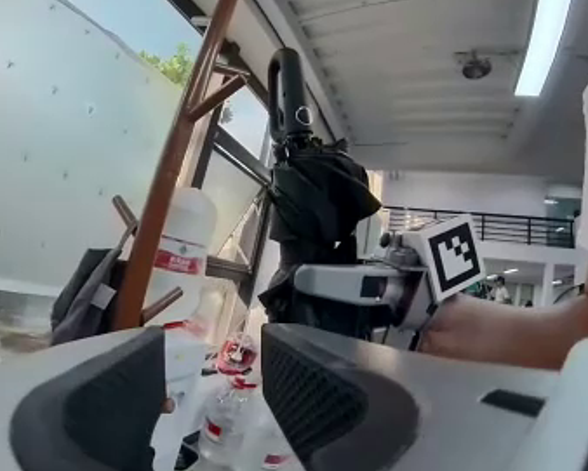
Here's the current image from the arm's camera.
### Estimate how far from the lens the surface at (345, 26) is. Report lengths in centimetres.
163 cm

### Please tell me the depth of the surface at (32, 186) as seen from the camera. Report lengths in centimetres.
66 cm

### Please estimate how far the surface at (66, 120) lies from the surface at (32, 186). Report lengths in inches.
12 in

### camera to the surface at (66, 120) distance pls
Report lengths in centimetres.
73 cm

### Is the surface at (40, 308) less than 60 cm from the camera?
No

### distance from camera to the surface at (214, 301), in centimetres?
215 cm

